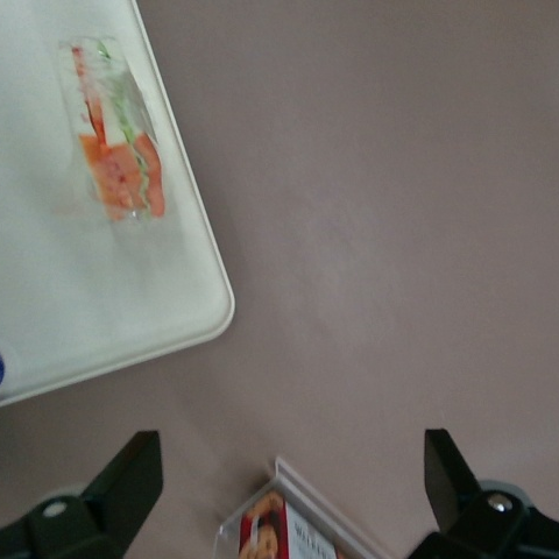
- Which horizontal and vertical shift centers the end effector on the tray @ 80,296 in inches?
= left: 8.2, then up: 0.3
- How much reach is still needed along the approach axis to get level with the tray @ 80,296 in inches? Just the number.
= 9.5
